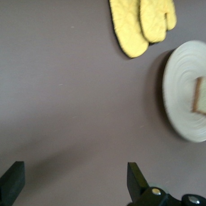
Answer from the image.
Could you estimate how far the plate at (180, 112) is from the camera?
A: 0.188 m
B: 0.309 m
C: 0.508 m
C
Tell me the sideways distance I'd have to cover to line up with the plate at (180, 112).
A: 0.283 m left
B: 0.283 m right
B
